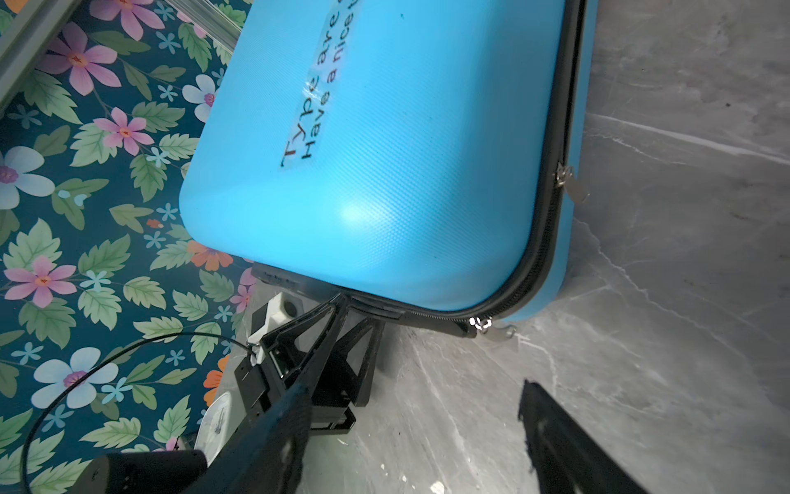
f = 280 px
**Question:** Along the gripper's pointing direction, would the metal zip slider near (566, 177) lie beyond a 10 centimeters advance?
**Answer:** no

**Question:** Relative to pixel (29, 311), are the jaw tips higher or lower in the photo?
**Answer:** lower

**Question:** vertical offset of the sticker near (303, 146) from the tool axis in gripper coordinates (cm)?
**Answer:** 6.4 up

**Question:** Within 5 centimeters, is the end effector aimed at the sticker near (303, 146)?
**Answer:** no

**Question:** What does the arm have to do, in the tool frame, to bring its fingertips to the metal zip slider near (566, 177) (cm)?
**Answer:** 8.3 right, 4.8 up, 8.2 forward

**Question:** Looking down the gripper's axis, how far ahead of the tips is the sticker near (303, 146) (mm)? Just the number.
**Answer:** 76

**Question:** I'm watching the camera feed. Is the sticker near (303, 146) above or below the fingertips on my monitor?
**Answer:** above

